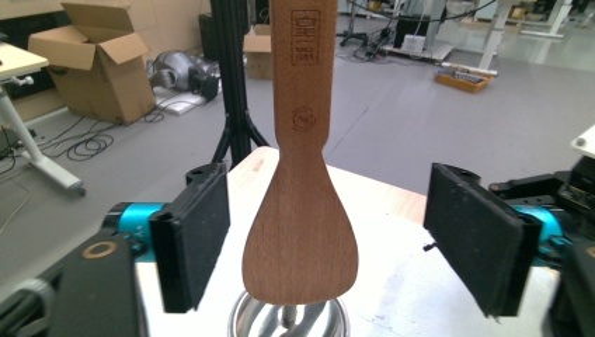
(1) How much farther from the camera is point 383,21 than point 571,125? (Unit: meters) Just the number.
Solution: 2.23
(2) Estimate how far from the lens the spatula seen at 301,211 is. (Unit: meters) Just the number.
Solution: 0.17
(3) How far does point 62,118 sit from the spatula seen at 301,211? (Unit: meters) Just the number.
Solution: 2.54
(4) How far does the camera sit from point 62,118? (Unit: meters) Just the number.
Solution: 2.08
(5) how far between point 487,157 and point 571,125
(Unit: meters) Just the number.
Solution: 0.92
(6) Find the distance between point 539,132 and the camera. (Unit: meters) Just the number.
Solution: 2.05
(7) how far between point 383,21 and point 191,62
(Unit: meters) Just the number.
Solution: 3.18
